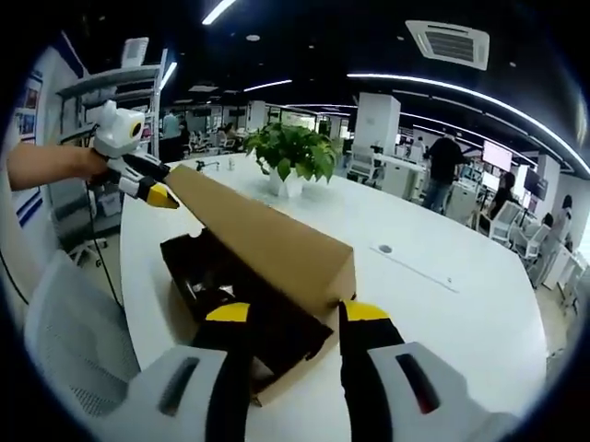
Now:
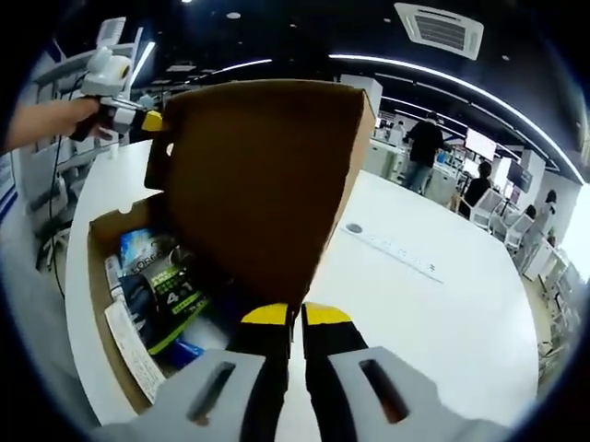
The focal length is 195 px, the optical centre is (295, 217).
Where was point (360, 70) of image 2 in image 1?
[379, 88]
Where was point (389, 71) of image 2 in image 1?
[406, 87]
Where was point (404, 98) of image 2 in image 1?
[421, 114]
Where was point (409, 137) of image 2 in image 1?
[429, 154]
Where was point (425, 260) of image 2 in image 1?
[444, 274]
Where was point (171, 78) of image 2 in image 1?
[193, 98]
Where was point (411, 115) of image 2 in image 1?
[430, 130]
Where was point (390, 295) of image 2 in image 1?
[415, 302]
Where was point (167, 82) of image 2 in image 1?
[189, 101]
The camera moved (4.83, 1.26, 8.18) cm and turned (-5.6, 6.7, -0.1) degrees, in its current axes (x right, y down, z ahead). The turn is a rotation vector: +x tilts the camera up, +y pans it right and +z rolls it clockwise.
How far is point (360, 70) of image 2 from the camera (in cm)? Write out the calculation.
In image 1: (379, 88)
Lens distortion: too large to triangulate
Depth ≈ 397.7 cm
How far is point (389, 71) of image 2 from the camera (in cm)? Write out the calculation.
In image 1: (406, 87)
Lens distortion: too large to triangulate
Depth ≈ 342.8 cm
